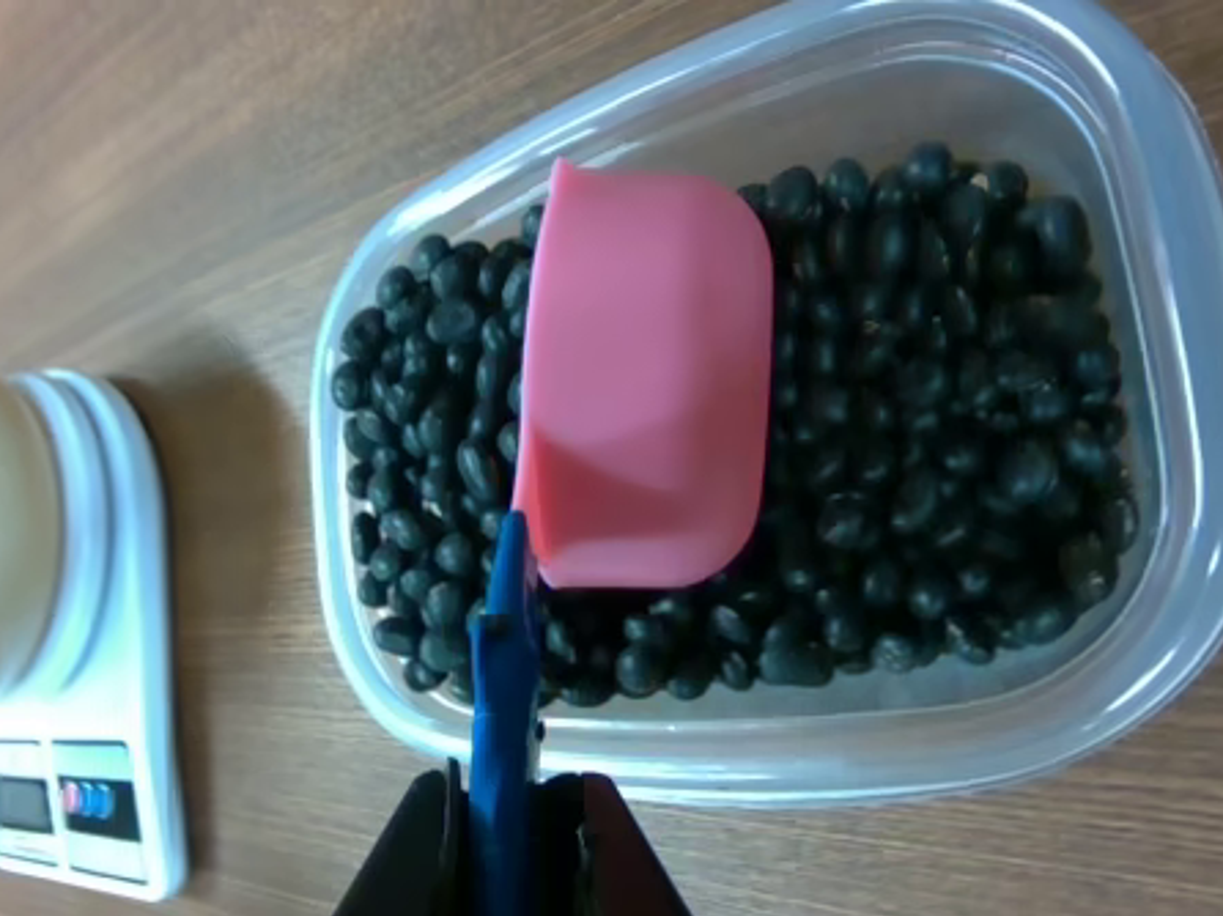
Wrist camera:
Tell me which of the small scale and the bowl at x=832, y=78 sits nearer to the lens. Answer in a sentence. -> Checking the small scale against the bowl at x=832, y=78, the one with less depth is the bowl.
Using depth, how far is the pink scoop at x=648, y=338 from the bowl at x=832, y=78? Answer in a sentence. -> The distance of the pink scoop at x=648, y=338 from the bowl at x=832, y=78 is about 5.0 centimeters.
Next: overall length of the pink scoop. Answer in a sentence. -> The longest visible dimension of the pink scoop is 6.7 centimeters.
Need depth of the pink scoop from the camera. Answer in a sentence. -> Relative to the camera, the pink scoop sits at a depth of 13.6 centimeters.
